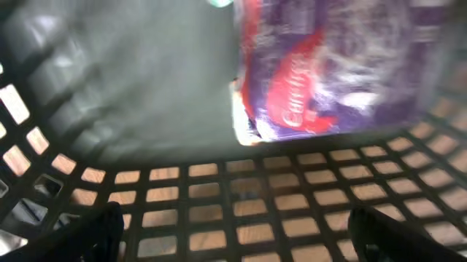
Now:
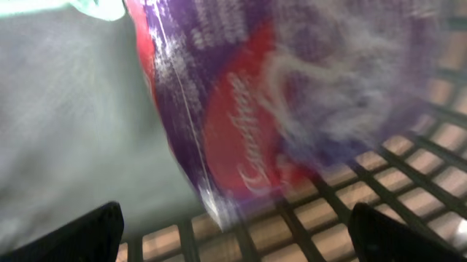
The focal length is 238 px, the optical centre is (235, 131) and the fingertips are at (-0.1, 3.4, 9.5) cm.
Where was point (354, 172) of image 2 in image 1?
[357, 154]
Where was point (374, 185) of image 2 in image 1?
[371, 169]
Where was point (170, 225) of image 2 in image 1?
[210, 163]
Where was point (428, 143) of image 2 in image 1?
[425, 146]
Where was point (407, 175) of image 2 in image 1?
[400, 167]
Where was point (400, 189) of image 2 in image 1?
[391, 174]
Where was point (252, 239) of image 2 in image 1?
[269, 183]
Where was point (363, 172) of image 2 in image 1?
[365, 156]
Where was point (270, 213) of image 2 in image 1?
[286, 169]
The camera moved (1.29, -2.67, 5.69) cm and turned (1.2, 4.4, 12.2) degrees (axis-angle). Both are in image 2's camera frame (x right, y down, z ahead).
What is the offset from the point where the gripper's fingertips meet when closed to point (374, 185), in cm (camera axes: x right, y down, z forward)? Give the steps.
Same point in image 1: (371, 169)
Lens distortion: small
Without the rotation = (371, 169) rotated by (-1.2, -4.4, -12.2) degrees = (353, 146)
Disparity in y = 146 − 185 = -39 px
Pixels from centre = 146 − 131 = 15 px
Depth = (focal length × move down − pixels from centre × move ahead) ÷ disparity = (238 × (-2.67) − 15 × 5.69) ÷ (-39) = (-635.46 − 85.35) ÷ (-39) = -720.81 ÷ (-39) = 18.5 cm
Right of the camera = (x − centre x) × depth ÷ focal length = (374 − 235) × 18.5 ÷ 238 = 10.8 cm
Down from the camera = (y − centre y) × depth ÷ focal length = (185 − 131) × 18.5 ÷ 238 = 4.2 cm
From the fingertips = (right, down, depth) − fingertips = (10.8, 4.2, 18.5) − (-0.1, 3.4, 9.5) = (10.9, 0.8, 9.0) cm
Would the fingertips close on that exact spot? no
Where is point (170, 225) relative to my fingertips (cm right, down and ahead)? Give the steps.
Same point in image 1: (210, 163)
Lens distortion: small
Without the rotation = (210, 163) rotated by (-1.2, -4.4, -12.2) degrees = (199, 175)
Disparity in y = 175 − 225 = -50 px
Pixels from centre = 175 − 131 = 44 px
Depth = (focal length × move down − pixels from centre × move ahead) ÷ disparity = (238 × (-2.67) − 44 × 5.69) ÷ (-50) = (-635.46 − 250.36) ÷ (-50) = -885.82 ÷ (-50) = 17.7 cm
Right of the camera = (x − centre x) × depth ÷ focal length = (170 − 235) × 17.7 ÷ 238 = -4.8 cm
Down from the camera = (y − centre y) × depth ÷ focal length = (225 − 131) × 17.7 ÷ 238 = 7.0 cm
From the fingertips = (right, down, depth) − fingertips = (-4.8, 7.0, 17.7) − (-0.1, 3.4, 9.5) = (-4.7, 3.6, 8.2) cm
Would the fingertips close on that exact spot? no
